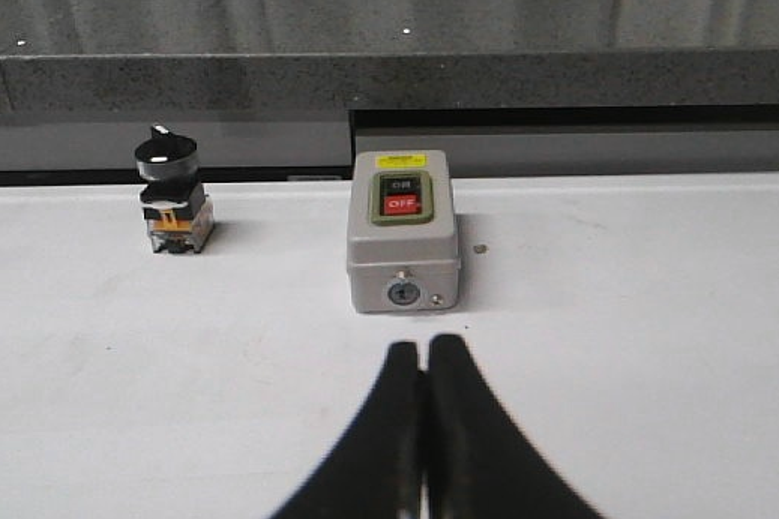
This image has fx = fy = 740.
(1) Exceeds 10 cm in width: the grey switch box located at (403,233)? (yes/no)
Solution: No
